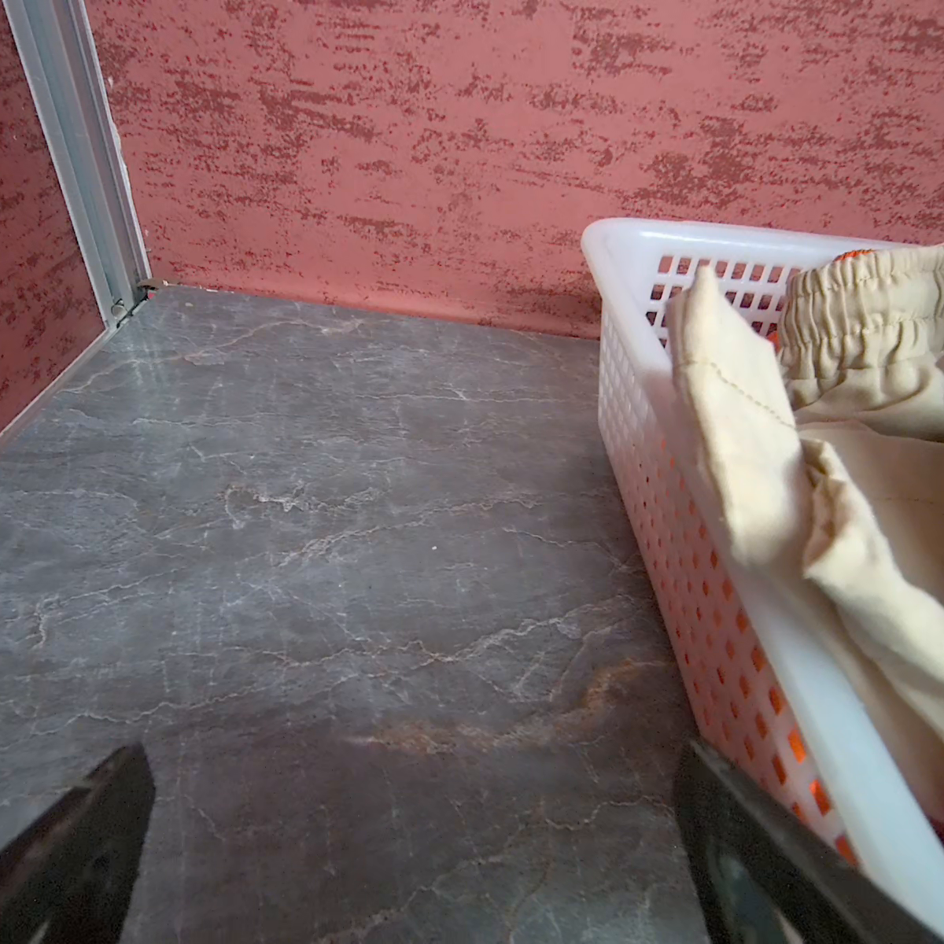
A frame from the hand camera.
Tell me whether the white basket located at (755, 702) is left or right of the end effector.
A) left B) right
B

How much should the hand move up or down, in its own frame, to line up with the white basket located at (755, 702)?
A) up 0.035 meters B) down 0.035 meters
B

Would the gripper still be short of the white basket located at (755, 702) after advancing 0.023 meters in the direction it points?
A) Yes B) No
A

